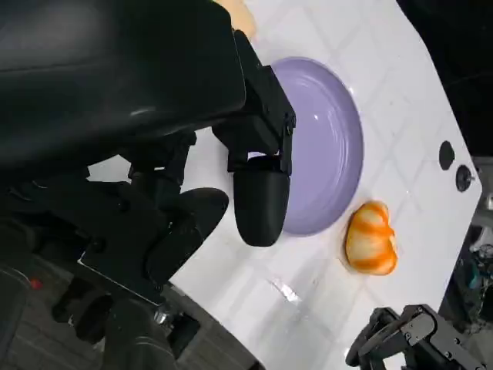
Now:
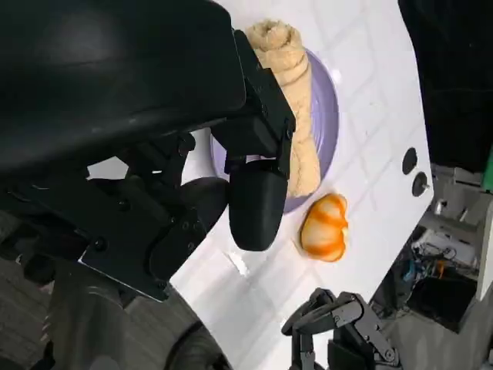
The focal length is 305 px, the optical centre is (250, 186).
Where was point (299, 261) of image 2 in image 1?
[349, 279]
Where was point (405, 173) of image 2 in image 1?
[444, 168]
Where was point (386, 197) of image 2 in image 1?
[429, 197]
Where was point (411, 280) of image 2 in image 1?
[479, 287]
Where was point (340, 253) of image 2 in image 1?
[391, 263]
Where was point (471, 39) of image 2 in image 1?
[482, 22]
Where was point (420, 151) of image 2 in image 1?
[455, 144]
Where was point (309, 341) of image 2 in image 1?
[381, 366]
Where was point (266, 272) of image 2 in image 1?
[316, 296]
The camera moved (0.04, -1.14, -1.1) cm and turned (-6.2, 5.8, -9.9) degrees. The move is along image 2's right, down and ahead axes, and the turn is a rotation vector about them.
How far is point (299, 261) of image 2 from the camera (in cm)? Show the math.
In image 1: (349, 279)
Lens distortion: small
Without the rotation = (349, 279) rotated by (6.2, -5.8, 9.9) degrees = (300, 254)
Parallax in y = 254 - 261 = -7 px, too small to triangulate
Depth by eye: about 46.0 cm
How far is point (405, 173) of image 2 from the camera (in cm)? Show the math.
In image 1: (444, 168)
Lens distortion: small
Without the rotation = (444, 168) rotated by (6.2, -5.8, 9.9) degrees = (407, 166)
Parallax in y = 166 - 173 = -7 px, too small to triangulate
Depth by eye: about 62.4 cm
